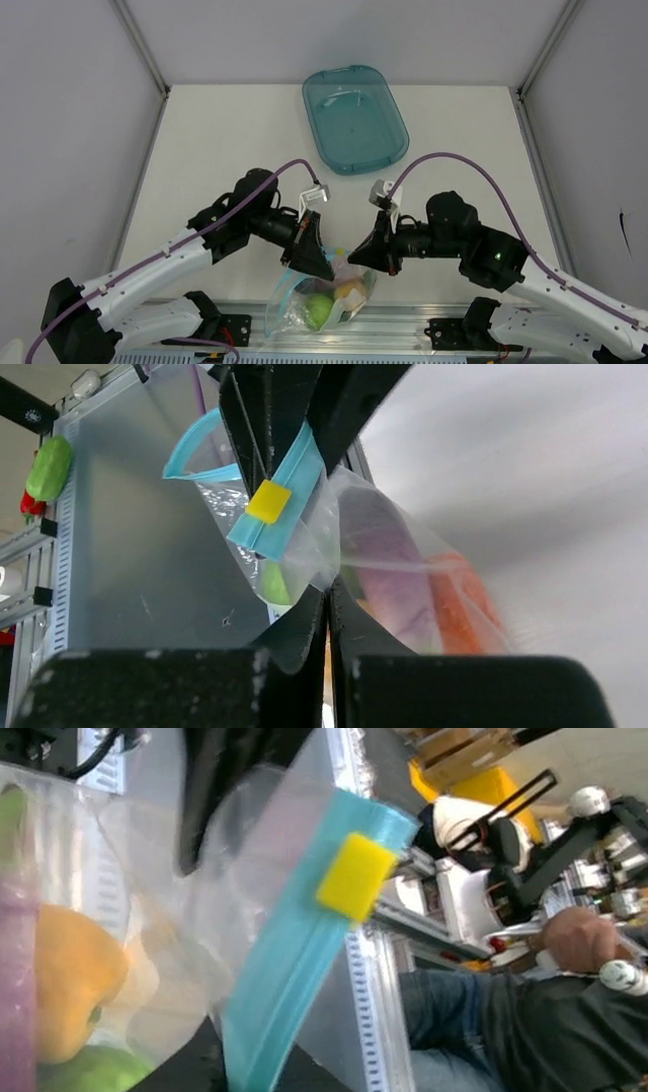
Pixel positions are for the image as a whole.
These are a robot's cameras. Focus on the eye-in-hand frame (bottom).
- Left/right offset of the zipper at pixel [279, 981] with respect to the end effector?
- The left/right displacement of the zipper at pixel [279, 981] relative to the tool tip is 0.7 cm right.
- So how far away from us is the zipper at pixel [279, 981] in this picture?
- The zipper at pixel [279, 981] appears at a camera distance of 9.0 cm.
